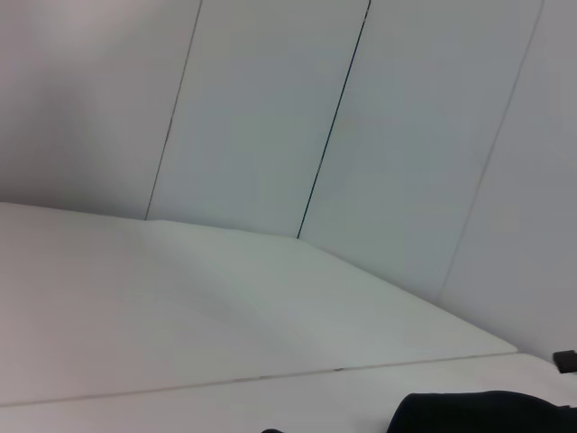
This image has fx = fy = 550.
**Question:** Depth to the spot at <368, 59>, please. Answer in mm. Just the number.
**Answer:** 1151

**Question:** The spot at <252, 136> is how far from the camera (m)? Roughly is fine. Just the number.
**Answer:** 1.06

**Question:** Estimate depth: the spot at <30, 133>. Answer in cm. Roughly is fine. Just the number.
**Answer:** 81

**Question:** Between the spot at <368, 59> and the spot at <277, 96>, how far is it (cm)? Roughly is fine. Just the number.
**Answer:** 23

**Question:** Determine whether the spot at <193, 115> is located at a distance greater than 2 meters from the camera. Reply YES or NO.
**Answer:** NO

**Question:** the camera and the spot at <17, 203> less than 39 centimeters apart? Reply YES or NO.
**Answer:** NO

